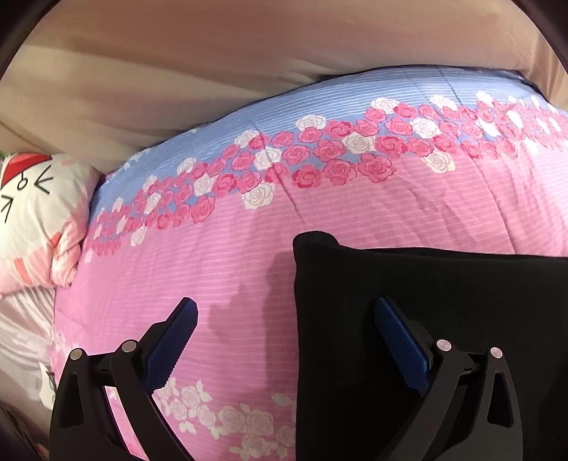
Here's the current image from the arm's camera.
The beige sheet at pixel (248, 64) is how far from the camera?
221mm

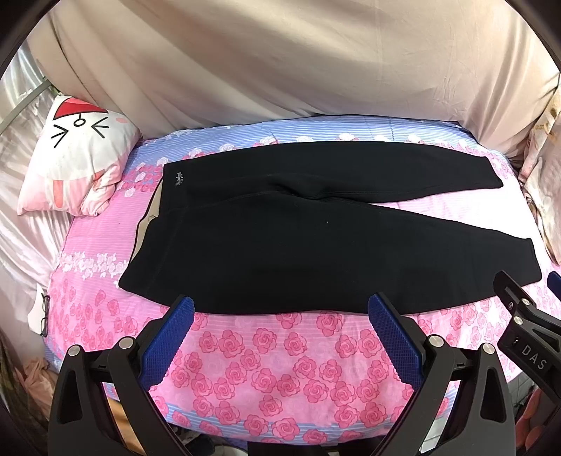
The bed at pixel (281, 368) is how far from the camera?
250mm

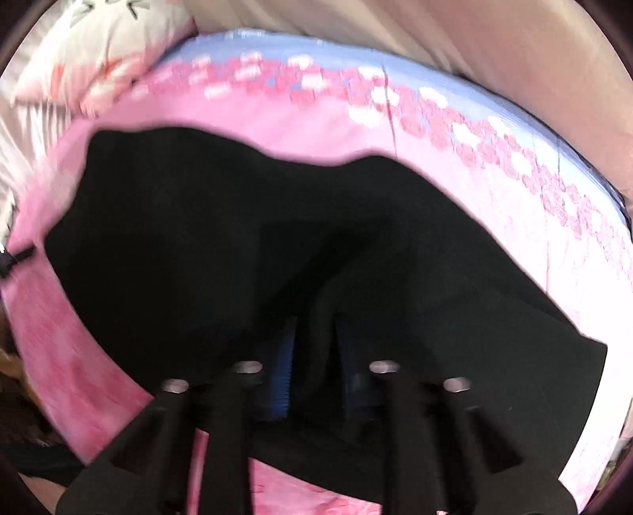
The pants at pixel (197, 221) is how far from the camera?
153mm

